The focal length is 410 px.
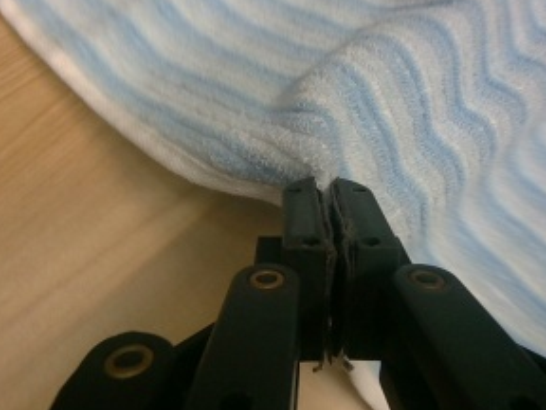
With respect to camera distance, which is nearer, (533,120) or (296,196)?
(296,196)

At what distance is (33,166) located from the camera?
14.8cm

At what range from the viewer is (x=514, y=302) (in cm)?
14.3

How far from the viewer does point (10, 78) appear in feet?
0.52

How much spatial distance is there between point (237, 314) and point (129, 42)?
133 millimetres

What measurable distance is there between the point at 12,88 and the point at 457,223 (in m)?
0.18

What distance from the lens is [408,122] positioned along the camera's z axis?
14.3 centimetres

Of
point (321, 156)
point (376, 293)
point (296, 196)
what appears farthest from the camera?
point (321, 156)

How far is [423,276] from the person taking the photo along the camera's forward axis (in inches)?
2.95

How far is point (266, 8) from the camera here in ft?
0.56

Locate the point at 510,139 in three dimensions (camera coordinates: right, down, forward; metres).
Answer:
(0.098, -0.027, 0.165)

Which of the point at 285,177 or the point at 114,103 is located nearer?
the point at 285,177

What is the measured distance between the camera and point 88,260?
0.458ft

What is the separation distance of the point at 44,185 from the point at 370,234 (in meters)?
0.12

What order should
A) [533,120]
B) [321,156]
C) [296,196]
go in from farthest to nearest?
[533,120] > [321,156] > [296,196]

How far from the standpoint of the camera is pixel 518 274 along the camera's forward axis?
149 millimetres

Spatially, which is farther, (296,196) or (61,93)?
(61,93)

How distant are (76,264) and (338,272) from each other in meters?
0.10

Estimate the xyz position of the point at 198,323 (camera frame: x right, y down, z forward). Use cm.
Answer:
(-2.5, 3.9, 13.7)

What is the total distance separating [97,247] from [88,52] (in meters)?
0.07

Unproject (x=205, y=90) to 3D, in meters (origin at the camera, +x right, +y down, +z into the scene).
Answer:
(-0.025, -0.042, 0.152)

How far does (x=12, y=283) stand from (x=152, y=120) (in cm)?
7.0

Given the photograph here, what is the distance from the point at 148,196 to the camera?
14.8 cm
